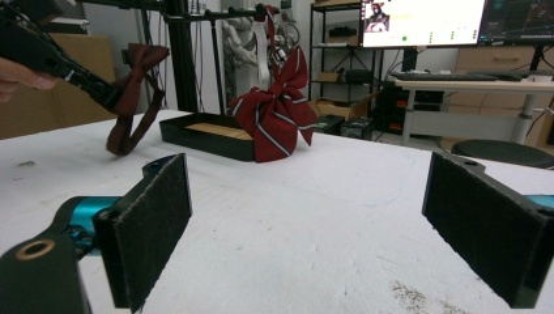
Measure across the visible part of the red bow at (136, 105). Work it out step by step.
True span ~ 13.8 cm
Opposite edges: (132, 148), (142, 45)
Span in pixels = sqrt((142 - 132)**2 + (148 - 45)**2) = 103 px
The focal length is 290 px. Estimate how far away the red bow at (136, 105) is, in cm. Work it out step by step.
Depth = focal length * true span / span in pixels = 290 * 13.8 / 103 = 38.9 cm
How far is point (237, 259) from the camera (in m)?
0.198
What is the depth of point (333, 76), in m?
3.032
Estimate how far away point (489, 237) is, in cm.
7.4
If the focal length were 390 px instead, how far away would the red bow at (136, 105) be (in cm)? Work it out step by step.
Depth = focal length * true span / span in pixels = 390 * 13.8 / 103 = 52.3 cm
